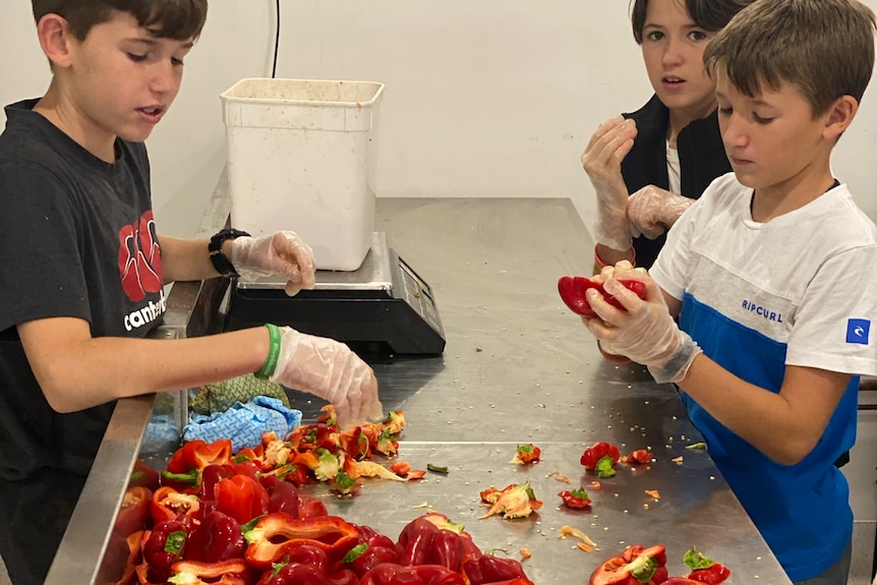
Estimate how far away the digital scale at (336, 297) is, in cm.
163.7
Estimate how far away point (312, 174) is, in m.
1.680
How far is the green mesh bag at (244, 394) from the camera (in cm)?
143.2
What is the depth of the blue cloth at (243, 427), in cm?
135.5
